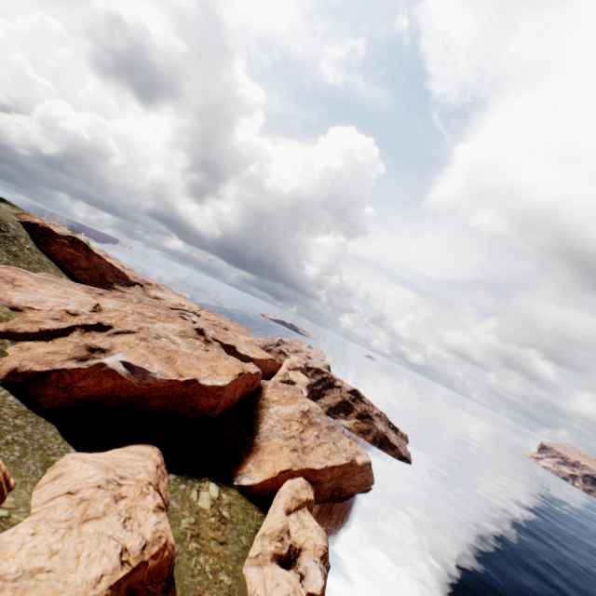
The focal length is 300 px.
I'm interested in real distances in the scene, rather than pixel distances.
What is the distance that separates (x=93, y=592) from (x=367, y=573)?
106ft

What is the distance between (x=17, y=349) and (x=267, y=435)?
33406 millimetres

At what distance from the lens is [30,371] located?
27.5 metres

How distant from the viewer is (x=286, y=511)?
1294 inches

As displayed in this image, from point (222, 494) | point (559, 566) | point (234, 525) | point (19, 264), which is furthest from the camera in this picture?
point (559, 566)

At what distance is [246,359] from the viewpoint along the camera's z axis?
7200 cm

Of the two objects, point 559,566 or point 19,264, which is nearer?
point 19,264

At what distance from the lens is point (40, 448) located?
77.8 ft

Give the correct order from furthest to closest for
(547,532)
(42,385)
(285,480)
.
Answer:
1. (547,532)
2. (285,480)
3. (42,385)

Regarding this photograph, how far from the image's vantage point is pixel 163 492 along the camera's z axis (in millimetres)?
26625

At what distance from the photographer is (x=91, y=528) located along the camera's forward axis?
18.3m

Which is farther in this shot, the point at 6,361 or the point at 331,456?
the point at 331,456

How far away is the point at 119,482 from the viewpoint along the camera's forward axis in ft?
72.6

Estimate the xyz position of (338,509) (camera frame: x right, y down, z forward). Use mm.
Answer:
(6028, 31526, 44344)

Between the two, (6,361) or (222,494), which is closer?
(6,361)

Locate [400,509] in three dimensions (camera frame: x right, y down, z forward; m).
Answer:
(18.01, 37.08, 52.16)

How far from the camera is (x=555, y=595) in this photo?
158 feet

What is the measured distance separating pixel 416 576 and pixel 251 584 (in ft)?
85.0

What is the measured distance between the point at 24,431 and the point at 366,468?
42.3m

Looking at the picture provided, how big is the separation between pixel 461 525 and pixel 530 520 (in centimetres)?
3581

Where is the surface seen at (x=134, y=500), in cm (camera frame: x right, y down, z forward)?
(-1168, 1448, 2130)

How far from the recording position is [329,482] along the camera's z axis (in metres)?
42.3

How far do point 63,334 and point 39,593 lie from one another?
2813cm
